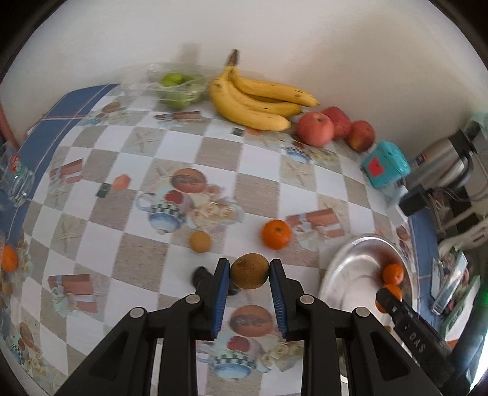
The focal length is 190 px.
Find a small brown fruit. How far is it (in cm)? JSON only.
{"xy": [249, 271], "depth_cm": 11.7}
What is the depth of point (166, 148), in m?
0.27
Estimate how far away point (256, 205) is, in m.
0.26
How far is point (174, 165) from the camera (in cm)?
25.7
